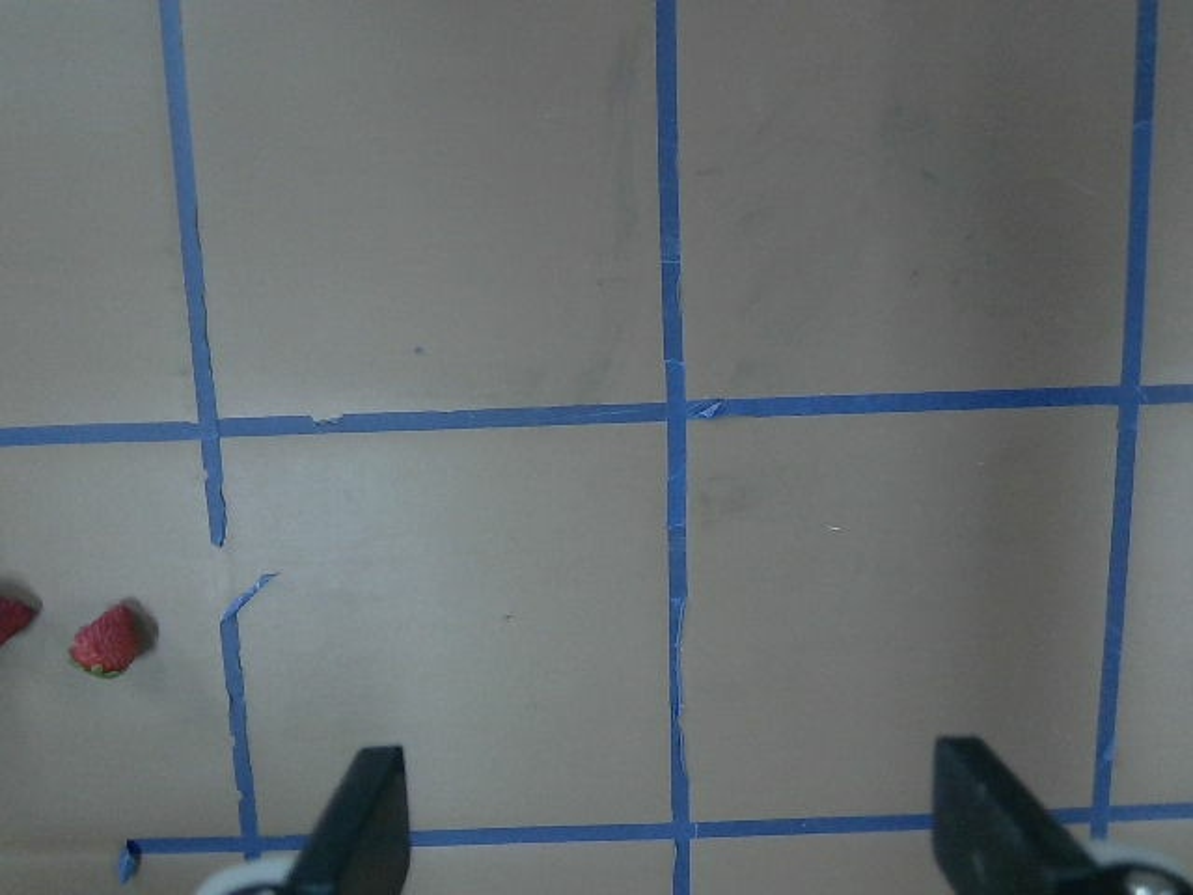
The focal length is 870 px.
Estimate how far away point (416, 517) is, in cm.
45.9
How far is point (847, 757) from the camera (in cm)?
48.0
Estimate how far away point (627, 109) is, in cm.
42.8
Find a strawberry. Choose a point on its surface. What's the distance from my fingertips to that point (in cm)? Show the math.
Where the fingertips would meet: pixel (665, 762), depth ≈ 16.0 cm
Strawberry: pixel (105, 647), depth ≈ 44.3 cm
Ahead = object depth − fingertip depth = 44.3 − 16.0 = 28.3 cm
Right of the fingertips ≈ -26.6 cm
Down from the fingertips ≈ 4.3 cm
Distance = √(ahead² + right² + down²) = √(28.3² + (-26.6)² + 4.3²) = 39.1 cm
